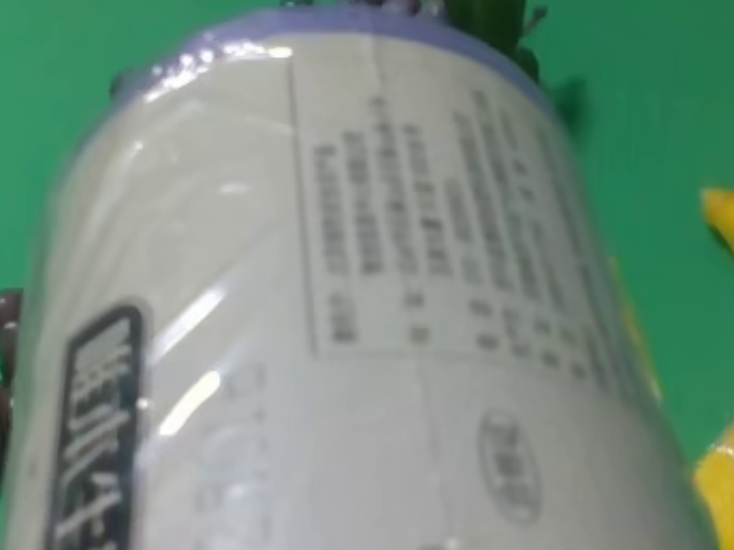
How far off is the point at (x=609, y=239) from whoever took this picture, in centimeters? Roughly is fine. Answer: 47cm
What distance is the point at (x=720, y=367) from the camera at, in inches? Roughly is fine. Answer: 17in
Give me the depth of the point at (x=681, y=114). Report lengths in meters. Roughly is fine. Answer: 0.51m
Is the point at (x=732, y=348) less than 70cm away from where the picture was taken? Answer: yes
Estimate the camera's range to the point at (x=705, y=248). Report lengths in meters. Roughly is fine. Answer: 0.46m
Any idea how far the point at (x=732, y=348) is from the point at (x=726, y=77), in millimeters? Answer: 132mm
